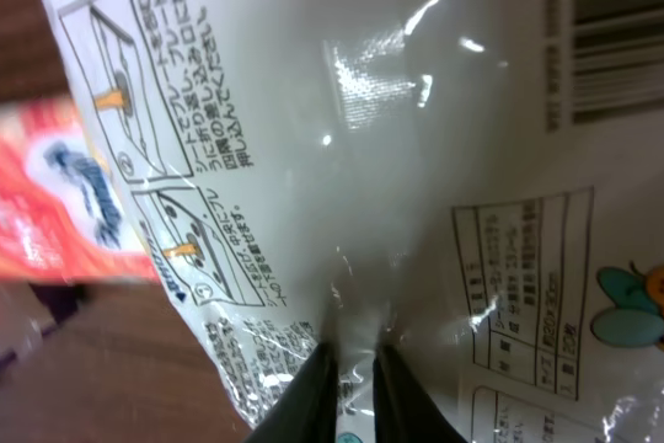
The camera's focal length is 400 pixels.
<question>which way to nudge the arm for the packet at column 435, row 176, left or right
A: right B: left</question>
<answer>A</answer>
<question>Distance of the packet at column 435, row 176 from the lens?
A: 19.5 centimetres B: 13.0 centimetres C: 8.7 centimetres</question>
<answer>C</answer>
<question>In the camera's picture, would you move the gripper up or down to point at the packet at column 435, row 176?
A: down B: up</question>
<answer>B</answer>
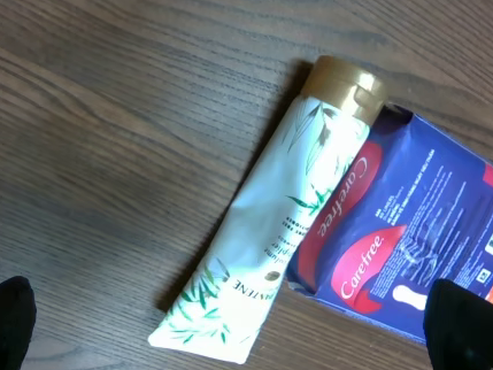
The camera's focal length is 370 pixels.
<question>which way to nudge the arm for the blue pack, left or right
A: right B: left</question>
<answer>A</answer>
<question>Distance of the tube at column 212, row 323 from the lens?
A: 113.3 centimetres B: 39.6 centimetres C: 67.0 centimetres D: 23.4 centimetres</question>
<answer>D</answer>
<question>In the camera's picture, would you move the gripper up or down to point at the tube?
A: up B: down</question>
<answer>B</answer>
